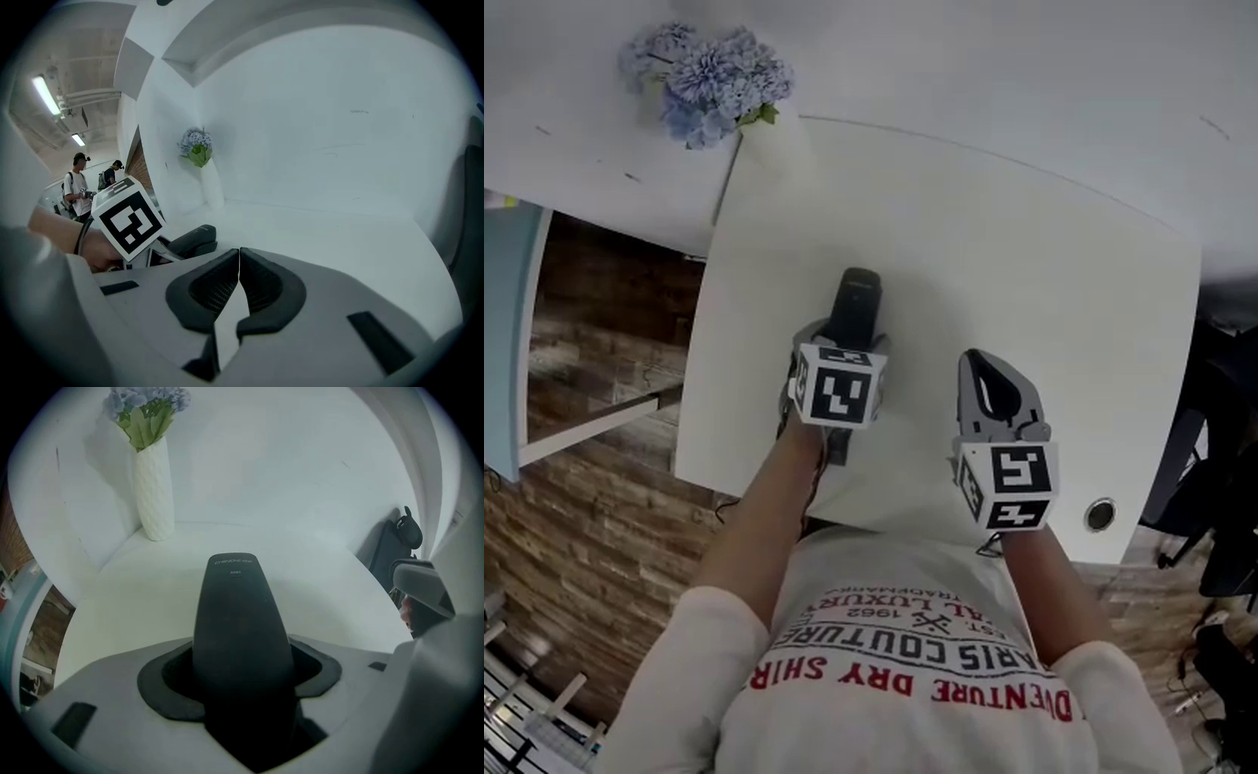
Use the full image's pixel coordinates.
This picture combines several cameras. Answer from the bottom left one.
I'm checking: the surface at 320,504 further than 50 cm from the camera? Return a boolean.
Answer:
false
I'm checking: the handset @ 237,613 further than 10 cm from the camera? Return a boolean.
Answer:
false
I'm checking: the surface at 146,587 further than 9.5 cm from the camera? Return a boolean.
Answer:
true
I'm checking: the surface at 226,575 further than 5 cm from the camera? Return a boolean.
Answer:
true
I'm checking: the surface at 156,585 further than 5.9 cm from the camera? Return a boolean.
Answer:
true
